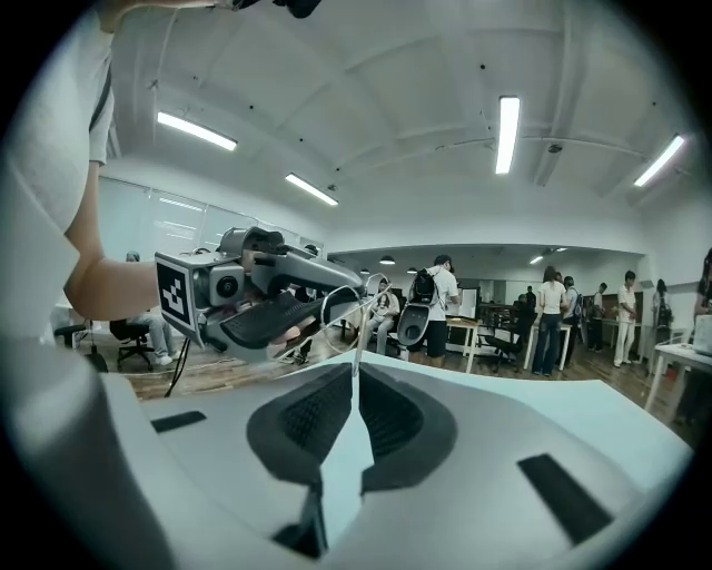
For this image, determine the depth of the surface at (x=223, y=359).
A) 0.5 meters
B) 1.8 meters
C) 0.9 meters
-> B) 1.8 meters
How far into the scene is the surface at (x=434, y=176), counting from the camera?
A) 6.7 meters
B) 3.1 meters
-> B) 3.1 meters
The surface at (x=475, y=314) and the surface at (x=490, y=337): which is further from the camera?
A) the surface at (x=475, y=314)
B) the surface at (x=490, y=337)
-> B) the surface at (x=490, y=337)
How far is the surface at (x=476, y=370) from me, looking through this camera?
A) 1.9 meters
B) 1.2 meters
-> A) 1.9 meters
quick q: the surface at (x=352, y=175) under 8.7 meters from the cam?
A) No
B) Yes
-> B) Yes
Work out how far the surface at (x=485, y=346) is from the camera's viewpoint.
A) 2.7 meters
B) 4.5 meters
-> A) 2.7 meters
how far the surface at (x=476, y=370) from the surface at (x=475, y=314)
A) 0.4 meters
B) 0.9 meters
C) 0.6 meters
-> B) 0.9 meters
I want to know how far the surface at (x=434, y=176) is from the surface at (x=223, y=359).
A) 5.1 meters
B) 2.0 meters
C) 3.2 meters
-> A) 5.1 meters
